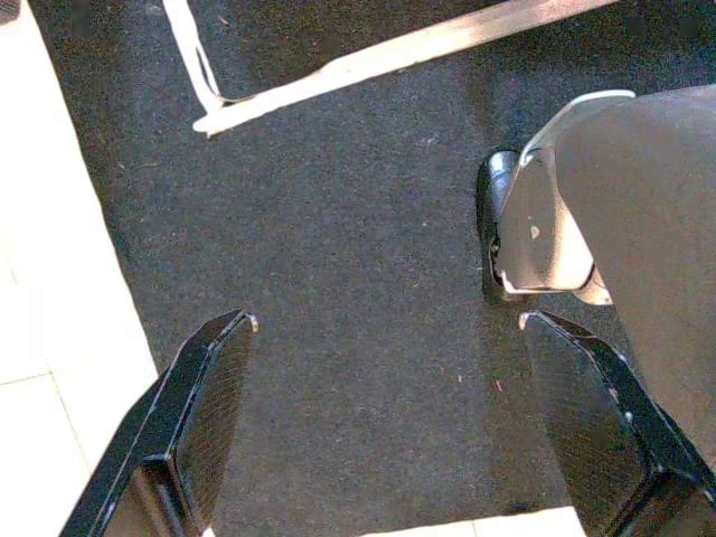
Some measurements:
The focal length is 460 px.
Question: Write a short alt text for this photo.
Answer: Gripper fingers above a dark mat

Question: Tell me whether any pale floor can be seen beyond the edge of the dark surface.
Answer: Yes, there is.

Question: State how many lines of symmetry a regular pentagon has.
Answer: A regular pentagon has five lines of symmetry.

Question: which is nearer, the dark mat located at (336, 224) or pixel (543, 355)
Answer: Pixel (543, 355), it seems.

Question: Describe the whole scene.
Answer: Two dark gripper fingers reach in from the bottom corners over a dark, carpet-like mat with small specks of debris on it. A long pale strip runs across the top, and a large grayish-brown rounded object with a pale and dark part beside it is on the right. Bright, pale flooring shows along the left and bottom edges.

